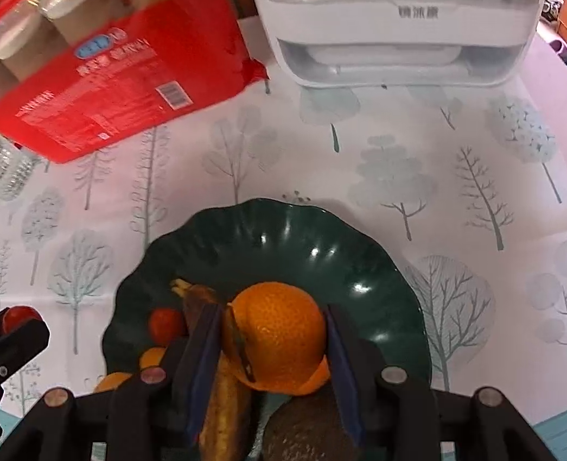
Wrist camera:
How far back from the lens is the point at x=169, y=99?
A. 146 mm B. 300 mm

B

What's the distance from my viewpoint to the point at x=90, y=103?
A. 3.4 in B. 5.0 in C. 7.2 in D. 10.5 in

D

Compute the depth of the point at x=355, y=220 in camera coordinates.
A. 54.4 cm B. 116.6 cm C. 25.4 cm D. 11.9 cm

C

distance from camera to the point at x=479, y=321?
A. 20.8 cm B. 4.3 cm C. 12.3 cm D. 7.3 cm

A

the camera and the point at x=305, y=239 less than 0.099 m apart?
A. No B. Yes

A

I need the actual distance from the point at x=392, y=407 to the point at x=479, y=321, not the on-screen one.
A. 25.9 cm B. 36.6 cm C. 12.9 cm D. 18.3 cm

D

